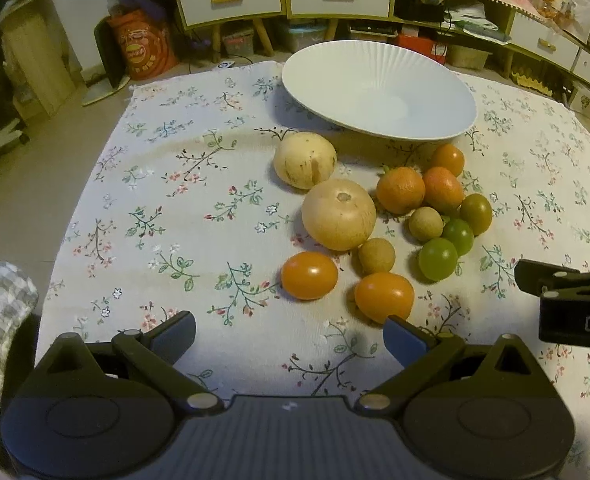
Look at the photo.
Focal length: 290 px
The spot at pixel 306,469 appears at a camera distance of 4 centimeters.
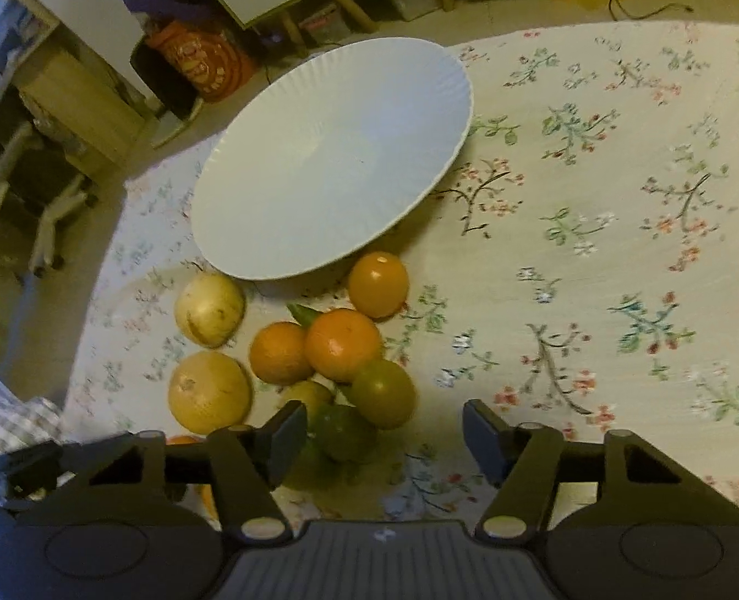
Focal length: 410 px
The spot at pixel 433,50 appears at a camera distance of 24 centimeters.
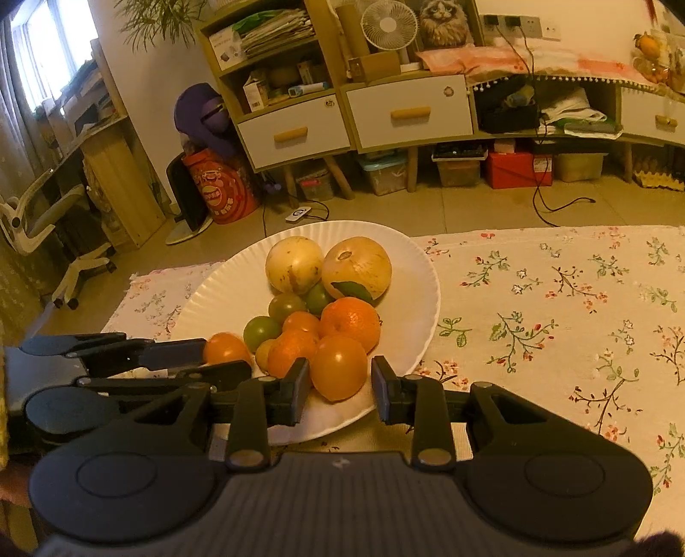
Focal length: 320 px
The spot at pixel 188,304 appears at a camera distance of 26 centimeters.
